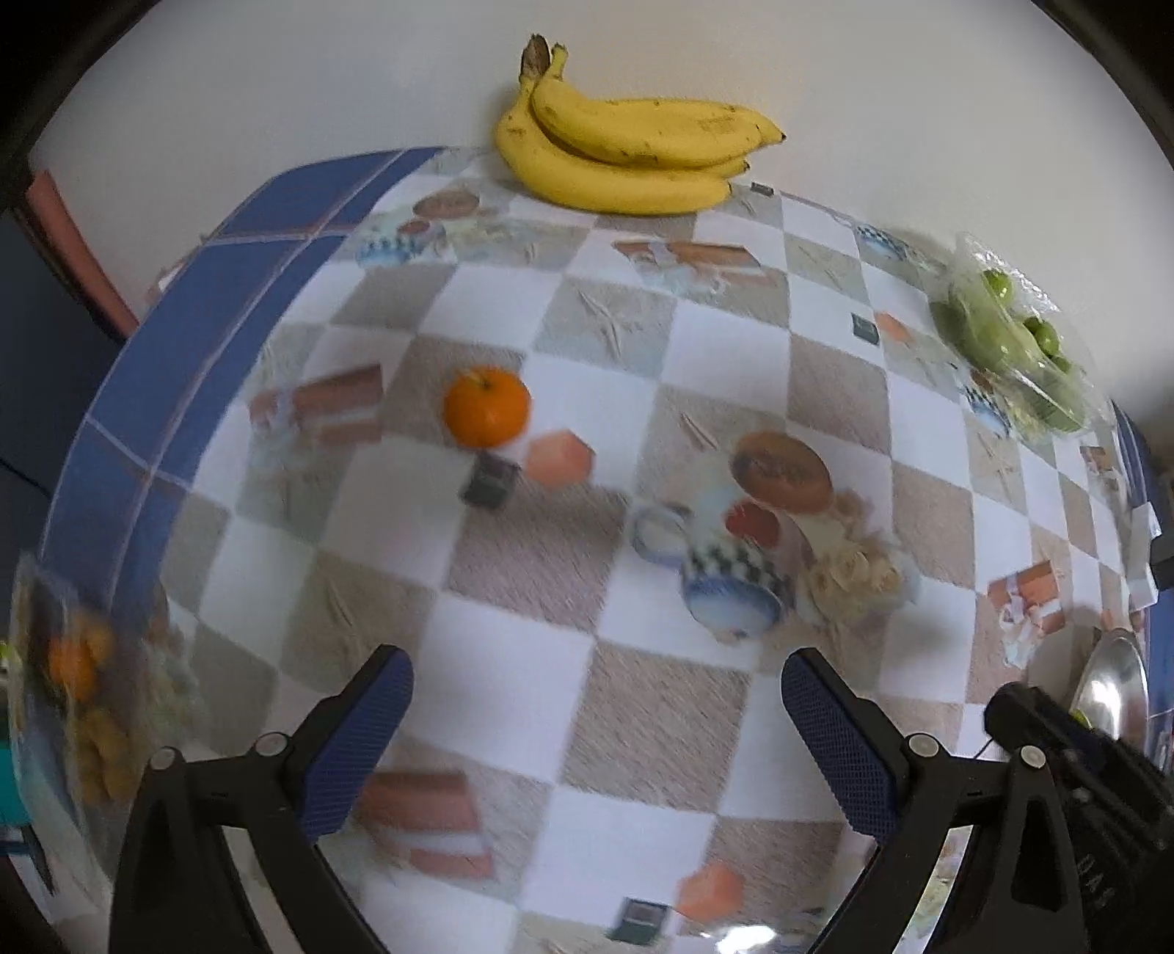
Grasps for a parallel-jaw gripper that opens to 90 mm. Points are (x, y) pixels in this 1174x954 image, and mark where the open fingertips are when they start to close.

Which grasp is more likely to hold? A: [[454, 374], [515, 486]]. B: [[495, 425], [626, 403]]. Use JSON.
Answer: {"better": "A", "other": "finger_hits_object"}

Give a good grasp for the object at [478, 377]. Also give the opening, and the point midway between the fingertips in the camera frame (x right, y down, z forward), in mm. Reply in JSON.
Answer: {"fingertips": [[431, 406], [556, 437]], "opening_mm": 63, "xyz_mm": [-46, -43, 196]}

